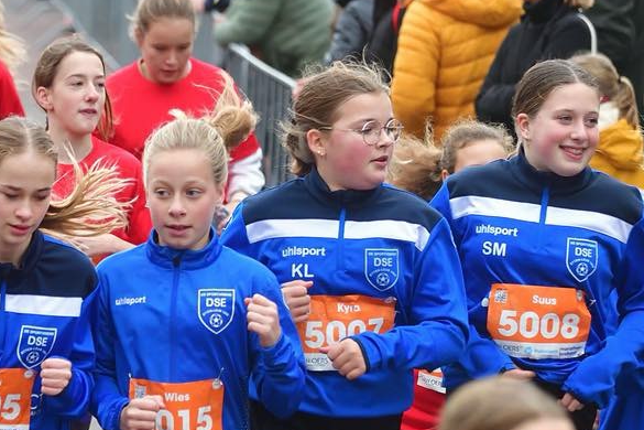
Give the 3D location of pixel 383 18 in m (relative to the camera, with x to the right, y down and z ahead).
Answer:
(0.31, -1.00, 19.82)

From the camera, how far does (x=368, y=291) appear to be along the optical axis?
412 inches

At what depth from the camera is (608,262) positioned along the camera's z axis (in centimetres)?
1120

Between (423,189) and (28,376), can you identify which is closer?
(28,376)

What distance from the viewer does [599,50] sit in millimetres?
18305

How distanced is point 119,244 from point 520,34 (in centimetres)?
435

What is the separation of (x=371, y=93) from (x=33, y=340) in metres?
1.19

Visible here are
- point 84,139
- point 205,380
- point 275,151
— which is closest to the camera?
point 205,380

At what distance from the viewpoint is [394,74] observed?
17.1 meters

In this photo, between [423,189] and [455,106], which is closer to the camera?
[423,189]

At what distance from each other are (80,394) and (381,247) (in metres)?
1.03

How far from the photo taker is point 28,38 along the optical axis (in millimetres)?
36735

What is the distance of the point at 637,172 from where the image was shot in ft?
52.1

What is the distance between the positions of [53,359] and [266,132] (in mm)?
10542

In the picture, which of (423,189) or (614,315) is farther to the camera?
(423,189)

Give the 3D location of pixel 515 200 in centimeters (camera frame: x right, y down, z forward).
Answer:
(56, -4, 1125)

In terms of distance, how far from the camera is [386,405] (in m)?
10.4

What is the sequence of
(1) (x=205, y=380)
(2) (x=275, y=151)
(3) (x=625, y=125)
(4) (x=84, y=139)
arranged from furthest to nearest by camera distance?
(2) (x=275, y=151) → (3) (x=625, y=125) → (4) (x=84, y=139) → (1) (x=205, y=380)

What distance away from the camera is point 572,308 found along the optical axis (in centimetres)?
1127

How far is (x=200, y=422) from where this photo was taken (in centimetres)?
982

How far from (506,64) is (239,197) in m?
2.41

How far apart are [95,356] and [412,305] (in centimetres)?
96

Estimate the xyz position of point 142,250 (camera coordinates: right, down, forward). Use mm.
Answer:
(-464, 92, 10049)
